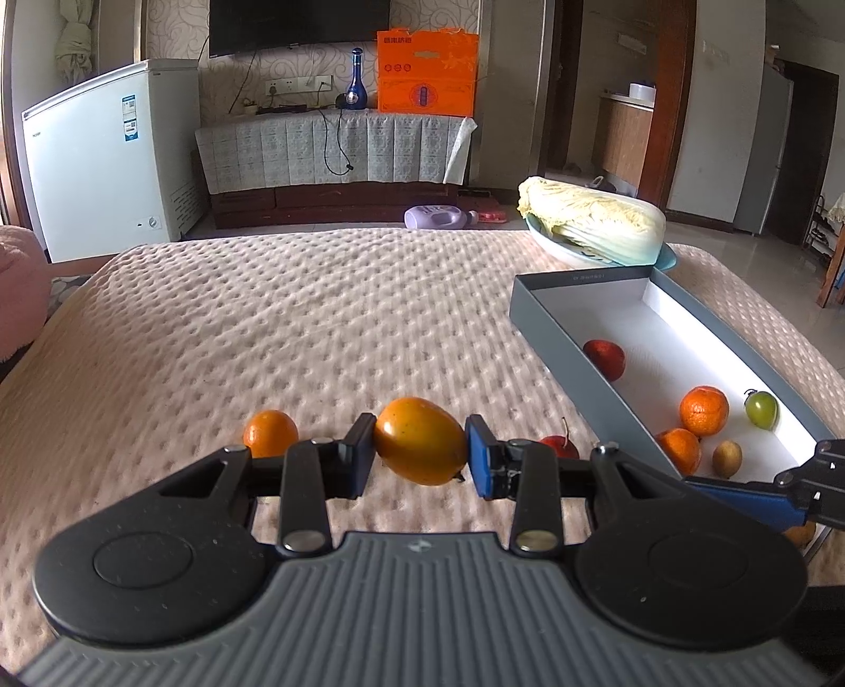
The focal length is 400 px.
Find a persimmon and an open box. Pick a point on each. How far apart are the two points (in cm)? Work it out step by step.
Persimmon: at (419, 442), depth: about 13.1 cm
Open box: at (550, 317), depth: about 27.4 cm
Difference in the image plane: about 10.4 cm
Depth difference = 27.4 - 13.1 = 14.3 cm
Total distance = sqrt(difference in the image plane^2 + depth difference^2) = sqrt(10.4^2 + 14.3^2) = 17.7 cm
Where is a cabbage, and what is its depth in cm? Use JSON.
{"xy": [592, 220], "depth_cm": 43.0}
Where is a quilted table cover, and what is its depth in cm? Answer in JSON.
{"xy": [295, 328], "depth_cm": 31.9}
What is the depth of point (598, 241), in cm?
43.4
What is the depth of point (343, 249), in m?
0.44
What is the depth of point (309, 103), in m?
1.75
